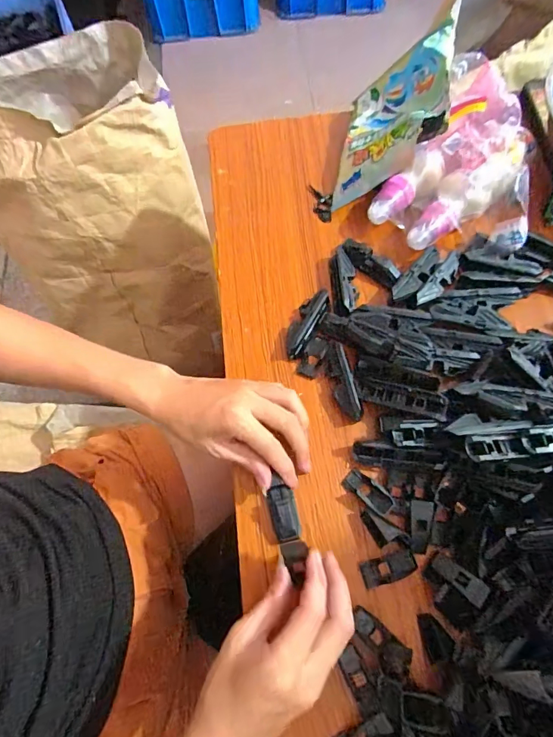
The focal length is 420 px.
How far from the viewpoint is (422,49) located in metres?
0.40

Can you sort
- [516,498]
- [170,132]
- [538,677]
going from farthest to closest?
[170,132] > [516,498] > [538,677]

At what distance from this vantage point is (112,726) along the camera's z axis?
369mm

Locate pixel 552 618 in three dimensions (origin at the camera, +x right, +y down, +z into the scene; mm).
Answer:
(180, 164, 272)

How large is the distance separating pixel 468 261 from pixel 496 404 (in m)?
0.15

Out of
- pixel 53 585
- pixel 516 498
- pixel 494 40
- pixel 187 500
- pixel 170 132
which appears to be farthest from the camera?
pixel 494 40

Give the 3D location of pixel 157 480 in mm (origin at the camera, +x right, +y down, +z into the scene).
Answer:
(-146, 136, 508)

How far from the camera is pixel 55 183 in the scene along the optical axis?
0.59 meters

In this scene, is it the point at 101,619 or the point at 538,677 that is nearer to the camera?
the point at 538,677

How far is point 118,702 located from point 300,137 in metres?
0.60

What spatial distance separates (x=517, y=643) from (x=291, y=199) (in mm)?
437

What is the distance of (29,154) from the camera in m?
0.61

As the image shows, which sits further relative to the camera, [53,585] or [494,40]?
[494,40]

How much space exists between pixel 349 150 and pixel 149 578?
1.617 ft

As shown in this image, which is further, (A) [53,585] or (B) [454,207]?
(B) [454,207]

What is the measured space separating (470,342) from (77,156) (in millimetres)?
570

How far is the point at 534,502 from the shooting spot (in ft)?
1.00

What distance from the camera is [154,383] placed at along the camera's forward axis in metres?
0.34

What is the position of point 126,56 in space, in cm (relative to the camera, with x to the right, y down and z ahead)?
(-24.5, -51.1, 67.9)

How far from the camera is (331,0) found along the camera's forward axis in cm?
155.2

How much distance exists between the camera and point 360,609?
1.014 feet

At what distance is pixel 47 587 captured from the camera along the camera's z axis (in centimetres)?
33.9

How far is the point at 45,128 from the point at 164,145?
15.9 centimetres
